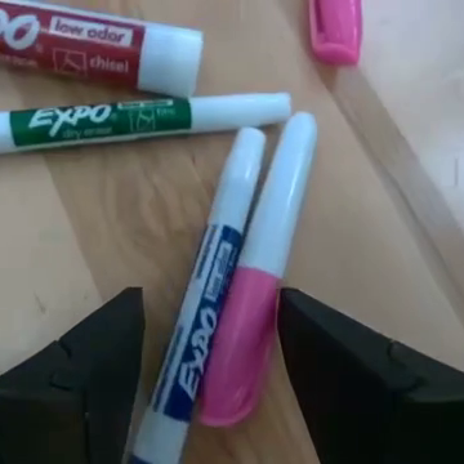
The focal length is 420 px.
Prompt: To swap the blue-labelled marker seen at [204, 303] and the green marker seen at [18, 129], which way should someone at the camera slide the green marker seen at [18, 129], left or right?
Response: right

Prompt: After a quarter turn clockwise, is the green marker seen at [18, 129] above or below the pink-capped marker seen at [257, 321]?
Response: above

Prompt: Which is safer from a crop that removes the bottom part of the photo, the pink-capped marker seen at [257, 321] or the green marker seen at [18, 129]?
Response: the green marker

